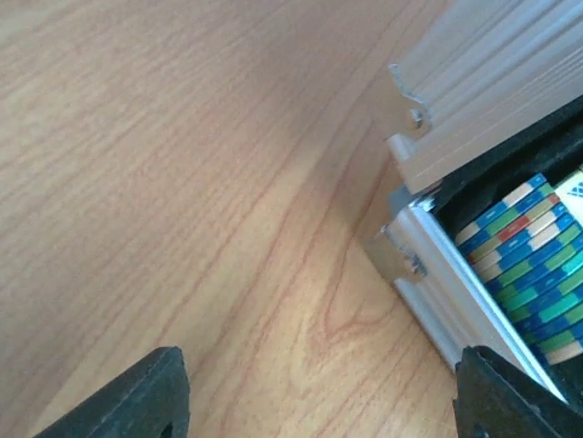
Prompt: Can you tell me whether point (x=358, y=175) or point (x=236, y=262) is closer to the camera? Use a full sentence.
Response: Looking at point (x=358, y=175) and point (x=236, y=262), the camera sits closer to point (x=236, y=262).

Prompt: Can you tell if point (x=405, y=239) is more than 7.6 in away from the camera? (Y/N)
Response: N

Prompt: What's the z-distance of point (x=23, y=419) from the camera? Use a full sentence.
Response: The range from the camera to point (x=23, y=419) is 4.3 in.

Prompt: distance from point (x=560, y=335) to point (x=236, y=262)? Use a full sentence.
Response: The segment joining point (x=560, y=335) and point (x=236, y=262) has a length of 3.6 in.

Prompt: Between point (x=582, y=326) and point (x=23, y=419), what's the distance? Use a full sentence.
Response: A straight line from point (x=582, y=326) to point (x=23, y=419) would be 5.4 in long.

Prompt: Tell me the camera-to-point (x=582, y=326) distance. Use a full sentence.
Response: The distance between the lens and point (x=582, y=326) is 4.8 in.

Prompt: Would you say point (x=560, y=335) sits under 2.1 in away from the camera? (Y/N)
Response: N

